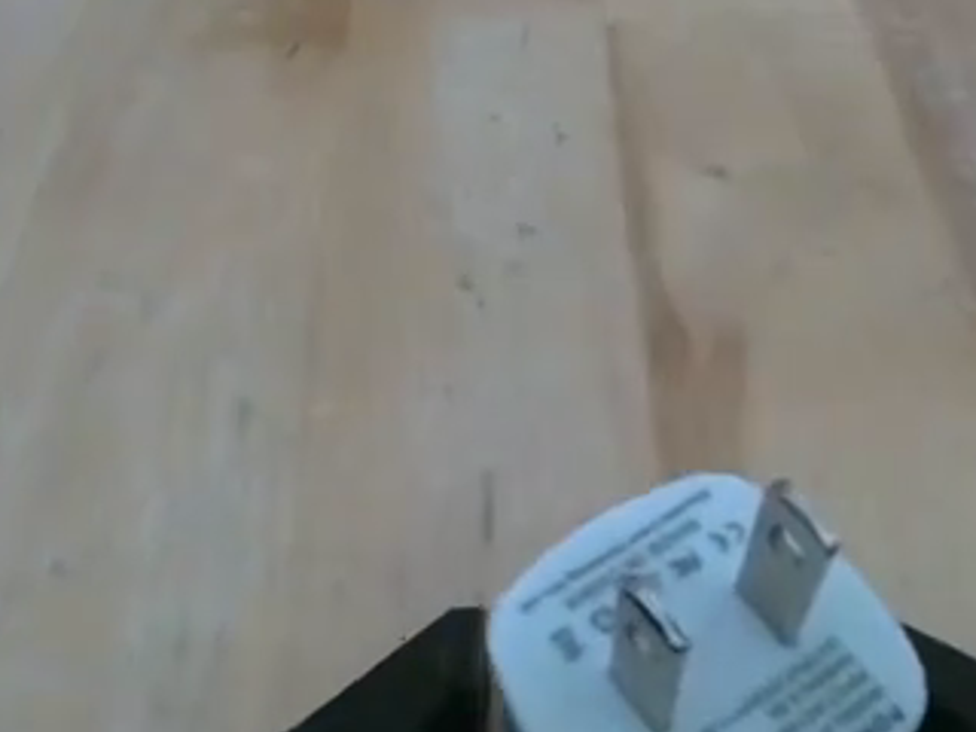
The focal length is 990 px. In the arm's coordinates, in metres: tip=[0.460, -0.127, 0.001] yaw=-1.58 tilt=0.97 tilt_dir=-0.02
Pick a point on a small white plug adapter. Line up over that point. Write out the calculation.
Small white plug adapter: pixel (703, 669)
Going straight down, the gripper lands at: (651, 642)
Offset right in the picture ~ 0.001 m
Offset up in the picture ~ -0.013 m
Picture right, in the arm's axes = (cos(yaw), sin(yaw)) = (cos(-1.58), sin(-1.58)) = (-0.009, -1.000)
Picture up, in the arm's axes = (-sin(yaw), cos(yaw)) = (1.000, -0.009)
Move = offset right * picture right + offset up * picture up = 0.001 * (-0.009, -1.000) + (-0.013) * (1.000, -0.009) = (-0.013, -0.001) m
Goal = tip + move = (0.460, -0.127) + (-0.013, -0.001) = (0.447, -0.128) m
Distance to move = sqrt((-0.013)**2 + (-0.001)**2) = 0.013 m
Lined up to begin with (within 0.02 m)? 0.013 < 0.02, so yes
